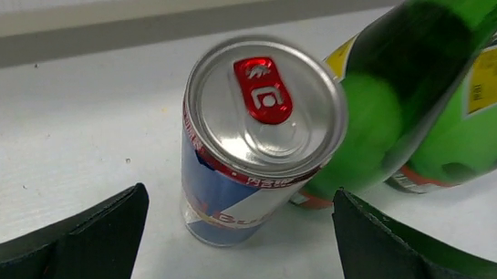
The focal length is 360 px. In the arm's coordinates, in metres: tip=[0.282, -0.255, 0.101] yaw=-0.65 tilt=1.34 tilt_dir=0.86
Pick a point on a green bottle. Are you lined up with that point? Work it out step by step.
Green bottle: pixel (405, 64)
Going straight down, the gripper lands at: (238, 196)
Error right in the image ≈ 0.047 m
Error up in the image ≈ 0.034 m
Image right, in the arm's axes = (cos(yaw), sin(yaw)) = (cos(-0.65), sin(-0.65)) = (0.796, -0.605)
Image up, in the arm's axes = (-sin(yaw), cos(yaw)) = (0.605, 0.796)
Move = error right × image right + error up × image up = 0.047 × (0.796, -0.605) + 0.034 × (0.605, 0.796) = (0.058, -0.001) m
New position = tip + move = (0.282, -0.255) + (0.058, -0.001) = (0.340, -0.256) m
Length of the move = √(0.058² + (-0.001)²) = 0.058 m
Lined up (within 0.02 m)? 0.058 ≥ 0.02, so no
